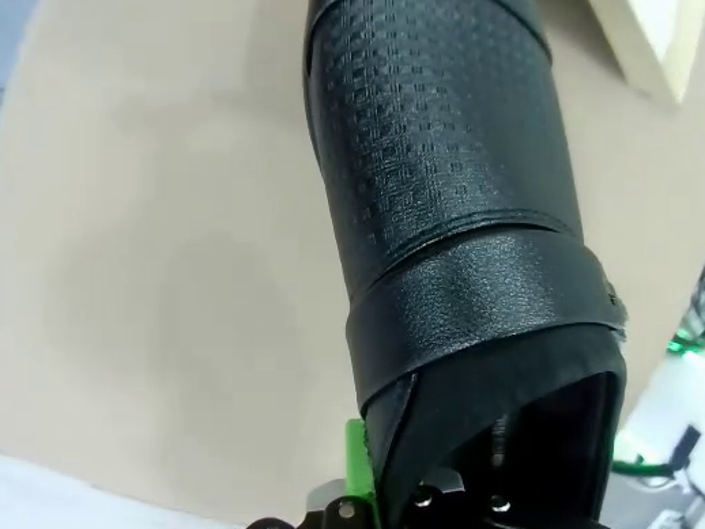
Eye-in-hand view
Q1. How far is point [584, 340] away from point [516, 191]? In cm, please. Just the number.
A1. 3

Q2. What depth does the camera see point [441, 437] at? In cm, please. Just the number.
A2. 9

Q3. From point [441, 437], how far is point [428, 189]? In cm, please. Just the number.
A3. 5

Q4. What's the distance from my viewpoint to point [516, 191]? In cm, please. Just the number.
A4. 10

